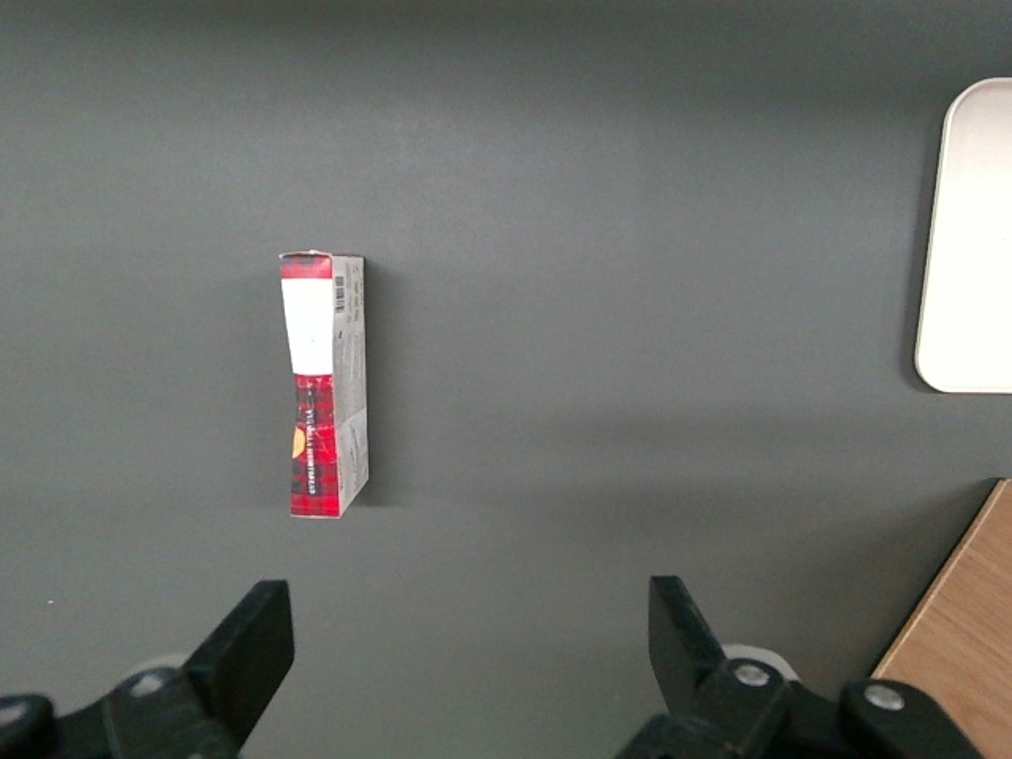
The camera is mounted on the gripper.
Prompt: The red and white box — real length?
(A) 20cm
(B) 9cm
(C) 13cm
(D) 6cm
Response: A

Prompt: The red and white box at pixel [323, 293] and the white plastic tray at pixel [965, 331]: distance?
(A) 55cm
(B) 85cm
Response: A

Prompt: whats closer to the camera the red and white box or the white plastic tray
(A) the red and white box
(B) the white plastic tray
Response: A

